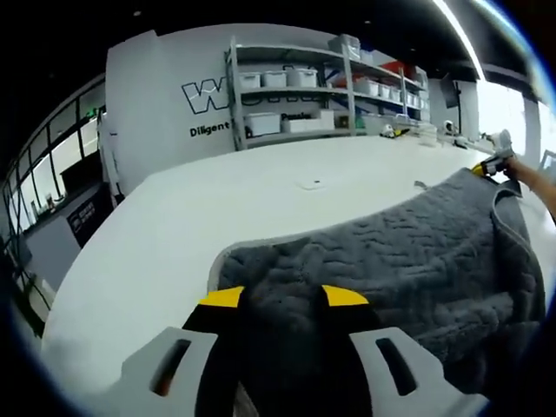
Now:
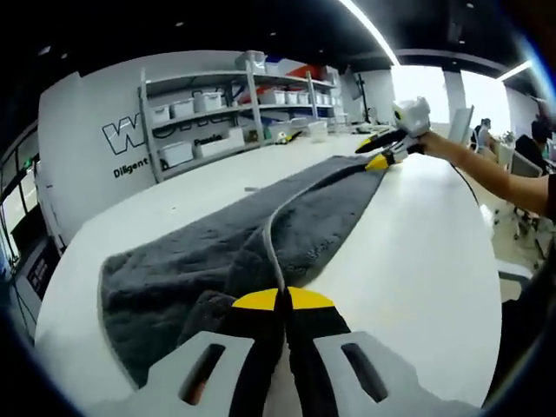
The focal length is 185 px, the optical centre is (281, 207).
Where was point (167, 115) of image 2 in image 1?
[257, 83]
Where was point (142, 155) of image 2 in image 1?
[223, 119]
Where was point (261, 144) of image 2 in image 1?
[353, 132]
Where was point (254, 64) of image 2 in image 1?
[349, 49]
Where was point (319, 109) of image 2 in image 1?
[408, 109]
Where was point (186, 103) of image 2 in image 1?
[278, 75]
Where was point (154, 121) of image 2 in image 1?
[243, 86]
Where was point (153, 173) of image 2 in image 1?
[233, 138]
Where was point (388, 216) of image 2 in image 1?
out of view
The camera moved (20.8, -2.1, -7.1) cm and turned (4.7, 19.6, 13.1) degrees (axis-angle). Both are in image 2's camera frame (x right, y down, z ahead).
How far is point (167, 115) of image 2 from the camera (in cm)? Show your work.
Match in image 1: (257, 83)
Lens distortion: too large to triangulate
Estimated depth ≈ 168.8 cm
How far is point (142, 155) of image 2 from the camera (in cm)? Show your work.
Match in image 1: (223, 119)
Lens distortion: too large to triangulate
Estimated depth ≈ 191.3 cm
